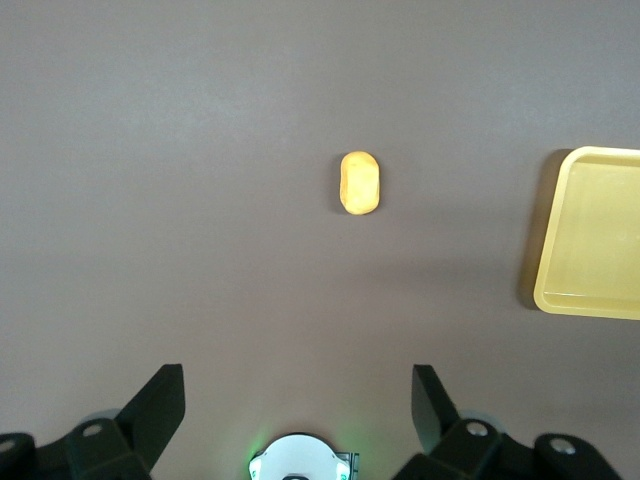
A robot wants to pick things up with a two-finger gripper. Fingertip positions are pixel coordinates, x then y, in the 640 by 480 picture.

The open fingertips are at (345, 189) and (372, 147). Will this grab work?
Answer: No

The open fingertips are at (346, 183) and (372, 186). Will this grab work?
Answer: No

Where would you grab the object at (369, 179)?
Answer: [[334, 182], [383, 182]]

